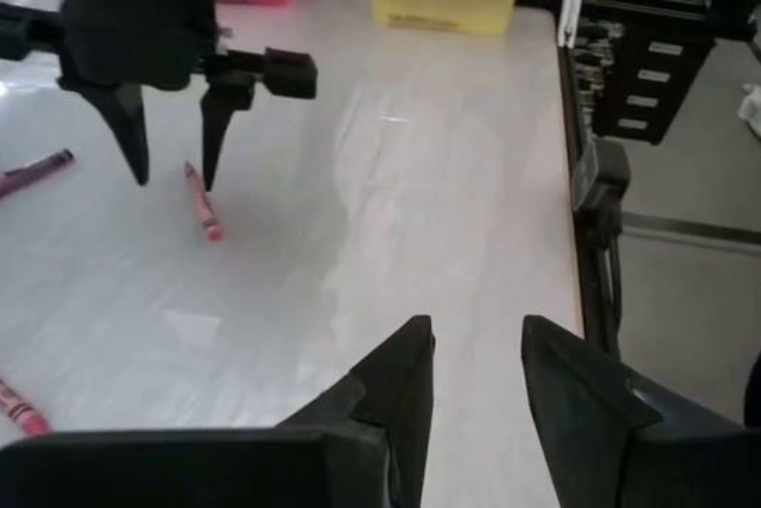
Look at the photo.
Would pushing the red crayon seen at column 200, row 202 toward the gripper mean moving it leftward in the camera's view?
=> no
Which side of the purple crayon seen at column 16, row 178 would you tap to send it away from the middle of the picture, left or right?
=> right
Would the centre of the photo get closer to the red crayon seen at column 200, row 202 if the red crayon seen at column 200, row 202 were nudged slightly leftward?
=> no
